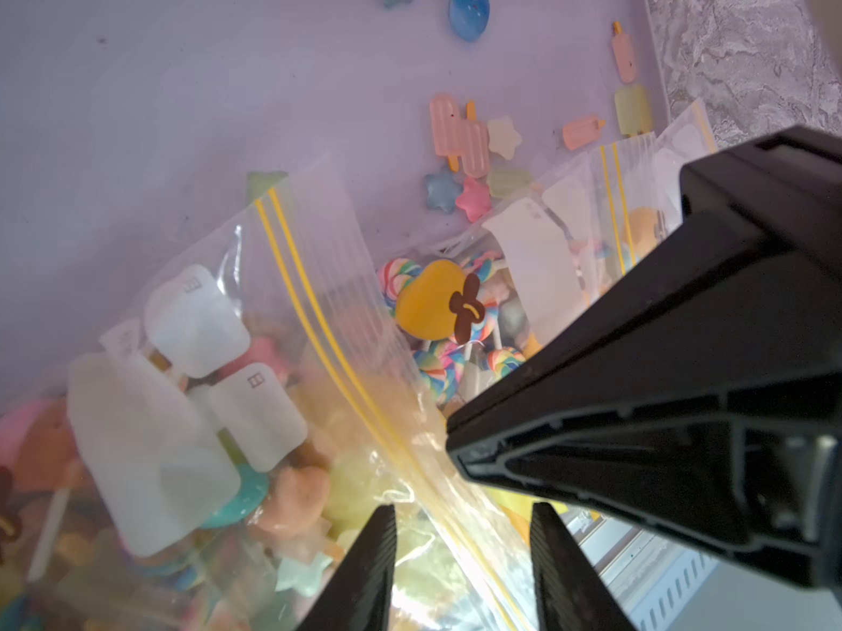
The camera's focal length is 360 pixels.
From the look of it, the ziploc bag at x=170, y=492 is 9 centimetres from the camera.
Aligning the TCP with the ziploc bag at x=170, y=492 requires a shift to the left.
